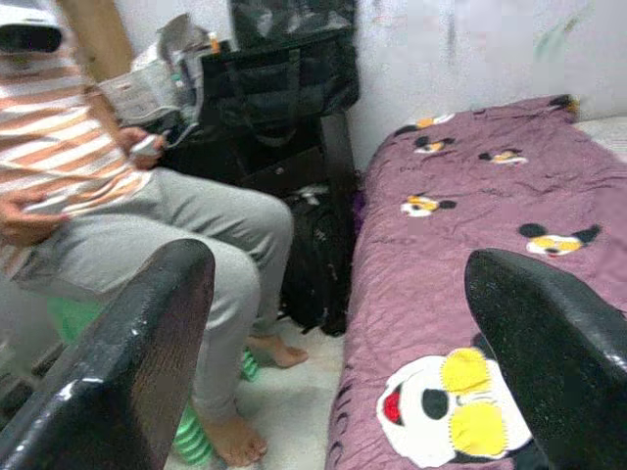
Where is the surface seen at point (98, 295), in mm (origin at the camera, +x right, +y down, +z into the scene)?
(-395, 111, 721)

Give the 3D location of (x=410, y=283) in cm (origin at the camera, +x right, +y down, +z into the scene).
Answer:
(17.3, 9.0, 72.0)

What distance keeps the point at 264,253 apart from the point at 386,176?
482 mm

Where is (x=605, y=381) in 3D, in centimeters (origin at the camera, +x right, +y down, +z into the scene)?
(4.2, 2.1, 5.7)

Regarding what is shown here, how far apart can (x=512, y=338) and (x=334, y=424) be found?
519mm

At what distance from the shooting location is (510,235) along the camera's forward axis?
78.1 centimetres

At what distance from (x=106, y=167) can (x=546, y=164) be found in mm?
1050

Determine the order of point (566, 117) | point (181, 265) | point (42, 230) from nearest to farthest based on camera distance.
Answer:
point (181, 265) < point (42, 230) < point (566, 117)

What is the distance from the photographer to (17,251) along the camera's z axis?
2.403ft

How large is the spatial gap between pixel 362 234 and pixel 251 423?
1.818ft

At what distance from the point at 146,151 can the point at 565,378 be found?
98.5cm

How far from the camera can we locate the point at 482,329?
0.096m

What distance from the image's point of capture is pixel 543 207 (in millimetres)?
845

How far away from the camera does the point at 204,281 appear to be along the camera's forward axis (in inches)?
3.74

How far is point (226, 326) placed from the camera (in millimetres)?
705

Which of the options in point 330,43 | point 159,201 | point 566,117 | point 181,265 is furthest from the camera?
point 566,117

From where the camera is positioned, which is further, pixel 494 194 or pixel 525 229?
pixel 494 194

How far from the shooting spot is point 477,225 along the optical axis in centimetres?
84.2

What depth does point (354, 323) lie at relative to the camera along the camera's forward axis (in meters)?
0.681

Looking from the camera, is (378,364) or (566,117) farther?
(566,117)

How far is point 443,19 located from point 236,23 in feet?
2.260

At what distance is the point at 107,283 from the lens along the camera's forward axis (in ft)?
2.337

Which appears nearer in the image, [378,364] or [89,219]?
[378,364]
